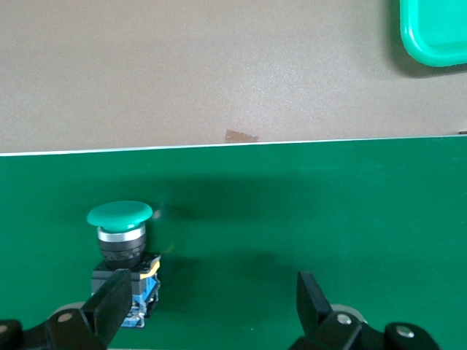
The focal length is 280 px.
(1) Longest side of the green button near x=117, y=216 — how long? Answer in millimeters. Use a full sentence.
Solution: The longest side of the green button near x=117, y=216 is approximately 38 millimeters.
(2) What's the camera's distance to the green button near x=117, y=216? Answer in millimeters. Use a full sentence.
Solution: Measured from the camera, the green button near x=117, y=216 is 171 millimeters away.
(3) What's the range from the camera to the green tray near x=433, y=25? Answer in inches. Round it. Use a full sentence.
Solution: In camera coordinates, the green tray near x=433, y=25 has a depth of 9 inches.
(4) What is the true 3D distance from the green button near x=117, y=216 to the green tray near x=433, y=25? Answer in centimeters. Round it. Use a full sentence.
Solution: The actual distance between the green button near x=117, y=216 and the green tray near x=433, y=25 is close to 28 centimeters.
